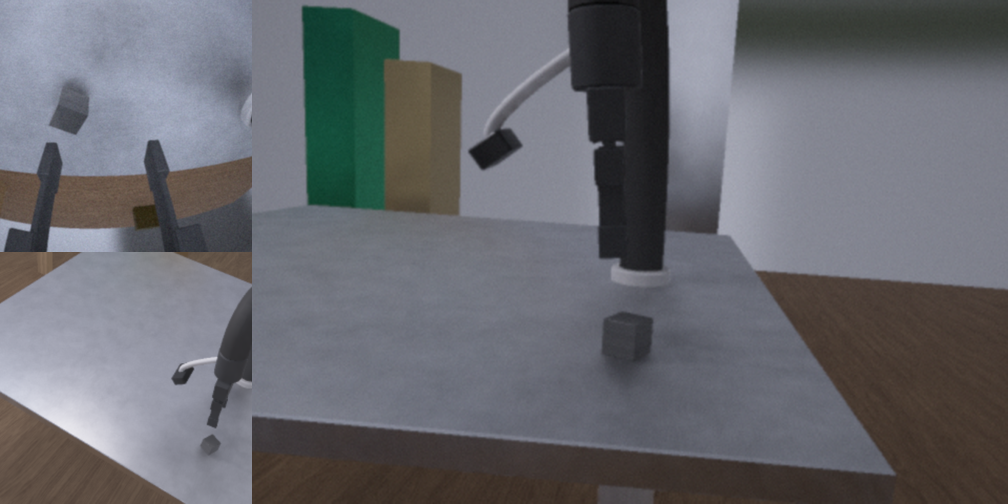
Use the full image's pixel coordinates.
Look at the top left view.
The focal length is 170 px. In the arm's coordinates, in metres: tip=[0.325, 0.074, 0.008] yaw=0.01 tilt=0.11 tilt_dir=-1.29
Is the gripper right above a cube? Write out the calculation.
Cube: at (70, 111)
Where the gripper would land: (99, 88)
Offset right in the picture ≈ -0.032 m
Offset up in the picture ≈ -0.004 m
Picture right, in the arm's axes = (cos(yaw), sin(yaw)) = (cos(0.01), sin(0.01)) = (1.000, 0.010)
Picture up, in the arm's axes = (-sin(yaw), cos(yaw)) = (-0.010, 1.000)
Move = offset right × picture right + offset up × picture up = -0.032 × (1.000, 0.010) + (-0.004) × (-0.010, 1.000) = (-0.032, -0.004) m
Goal = tip + move = (0.325, 0.074) + (-0.032, -0.004) = (0.293, 0.070) m
Length of the move = √((-0.032)² + (-0.004)²) = 0.032 m
Lined up (within 0.02 m)? 0.032 ≥ 0.02, so no
